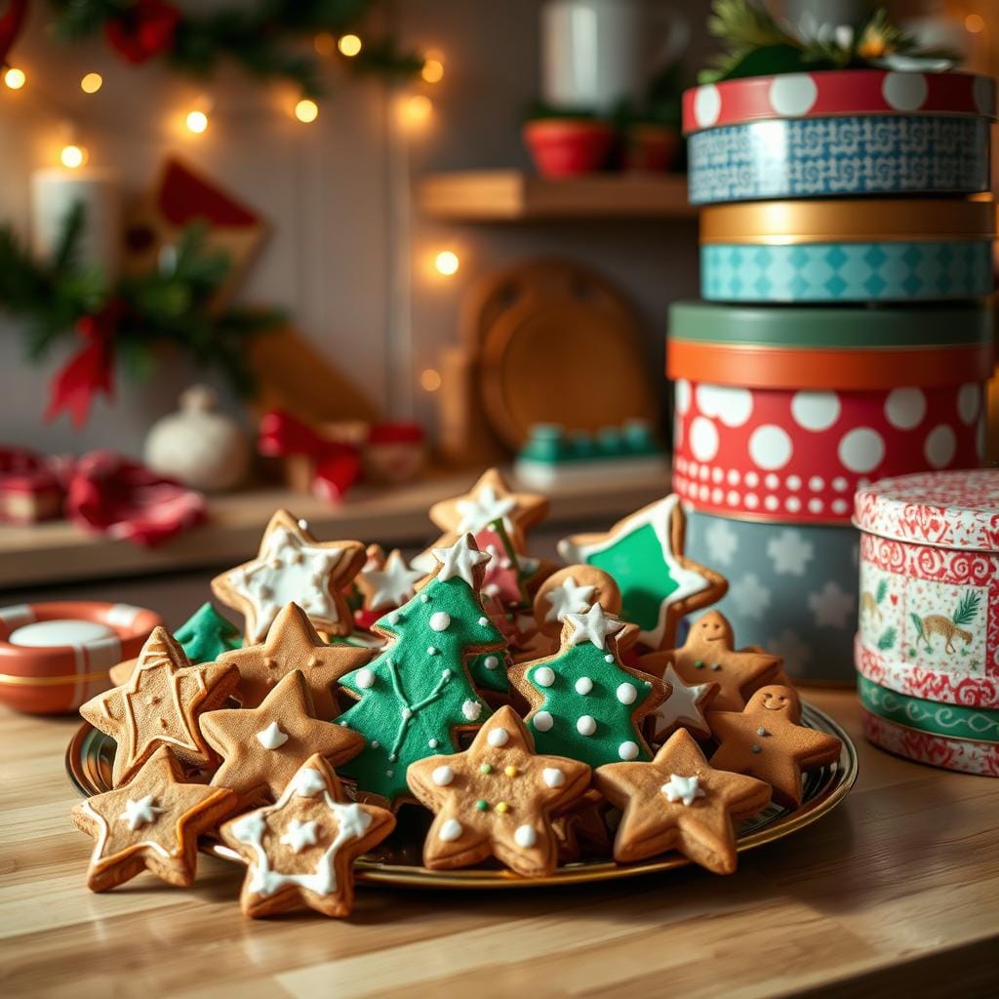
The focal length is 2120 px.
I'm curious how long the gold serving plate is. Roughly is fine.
31 cm

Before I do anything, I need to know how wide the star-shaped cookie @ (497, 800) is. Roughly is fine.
7 cm

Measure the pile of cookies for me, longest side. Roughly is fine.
29 cm

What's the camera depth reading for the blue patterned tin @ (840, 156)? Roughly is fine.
110 cm

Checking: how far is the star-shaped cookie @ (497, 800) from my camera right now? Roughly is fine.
84 cm

